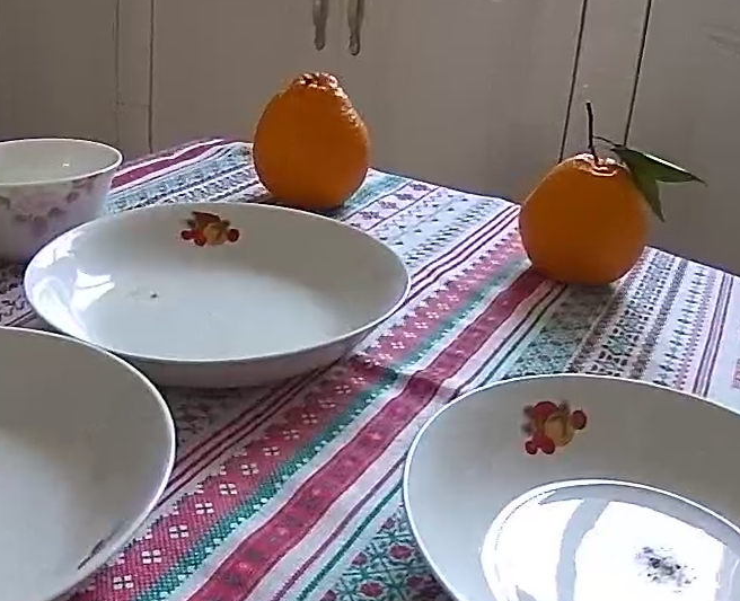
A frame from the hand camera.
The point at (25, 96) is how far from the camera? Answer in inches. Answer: 64.1
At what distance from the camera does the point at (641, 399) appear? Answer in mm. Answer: 332
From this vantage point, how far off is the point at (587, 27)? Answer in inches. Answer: 43.7
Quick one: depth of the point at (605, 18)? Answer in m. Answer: 1.097
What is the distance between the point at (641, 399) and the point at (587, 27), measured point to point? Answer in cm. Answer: 90.9
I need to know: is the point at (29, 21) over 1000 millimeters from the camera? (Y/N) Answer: Y
